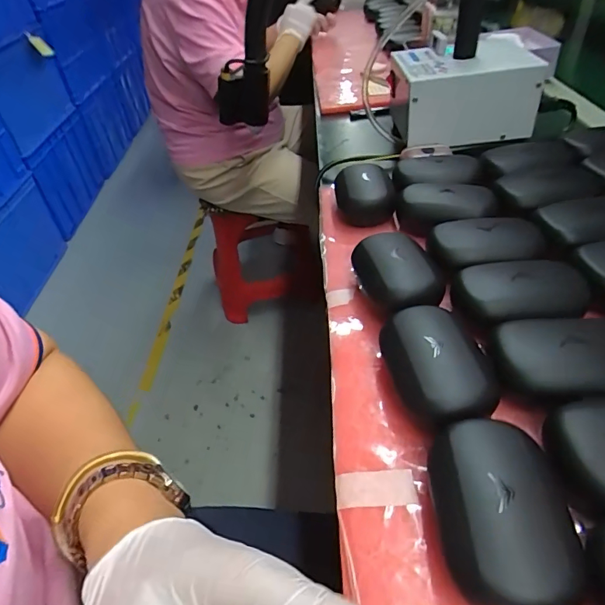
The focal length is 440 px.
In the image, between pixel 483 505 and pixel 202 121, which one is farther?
pixel 202 121

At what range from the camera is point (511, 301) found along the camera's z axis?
0.290m

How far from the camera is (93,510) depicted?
202 mm

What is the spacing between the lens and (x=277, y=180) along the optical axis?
1.060m

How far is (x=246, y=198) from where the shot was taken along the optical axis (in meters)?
1.091

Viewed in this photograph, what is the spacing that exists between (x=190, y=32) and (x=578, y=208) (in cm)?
77.2

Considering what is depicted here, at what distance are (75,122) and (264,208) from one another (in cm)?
131.1

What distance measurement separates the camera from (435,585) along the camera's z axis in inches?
8.06

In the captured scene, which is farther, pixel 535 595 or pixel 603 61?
pixel 603 61

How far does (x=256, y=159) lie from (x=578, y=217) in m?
0.821

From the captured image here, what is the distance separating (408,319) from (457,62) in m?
0.375

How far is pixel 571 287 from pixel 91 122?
2352 millimetres

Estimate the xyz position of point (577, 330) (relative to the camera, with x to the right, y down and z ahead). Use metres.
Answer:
(0.164, 0.017, 0.259)

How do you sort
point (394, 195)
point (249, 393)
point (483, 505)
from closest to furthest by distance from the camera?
point (483, 505) < point (394, 195) < point (249, 393)

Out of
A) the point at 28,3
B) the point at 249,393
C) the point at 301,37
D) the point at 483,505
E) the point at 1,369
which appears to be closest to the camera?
the point at 483,505

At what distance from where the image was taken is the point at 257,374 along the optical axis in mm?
1219

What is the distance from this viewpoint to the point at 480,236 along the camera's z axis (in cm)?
34.1

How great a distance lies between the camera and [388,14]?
3.172 ft

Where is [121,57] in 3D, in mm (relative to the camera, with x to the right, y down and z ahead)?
(-954, -1294, 2301)

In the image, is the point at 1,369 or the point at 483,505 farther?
the point at 1,369

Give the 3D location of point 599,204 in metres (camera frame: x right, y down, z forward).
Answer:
(0.242, -0.080, 0.355)

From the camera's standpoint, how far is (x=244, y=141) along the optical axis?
1029 mm

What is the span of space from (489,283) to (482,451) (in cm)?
13.0
